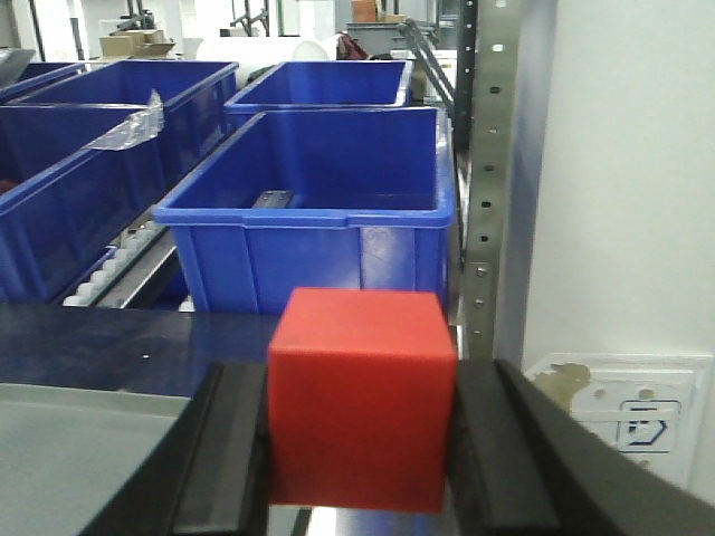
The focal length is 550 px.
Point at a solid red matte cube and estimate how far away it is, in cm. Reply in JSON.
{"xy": [363, 360], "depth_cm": 9.1}
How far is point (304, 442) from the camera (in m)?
0.098
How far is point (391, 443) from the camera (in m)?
0.100
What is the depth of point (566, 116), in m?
0.765
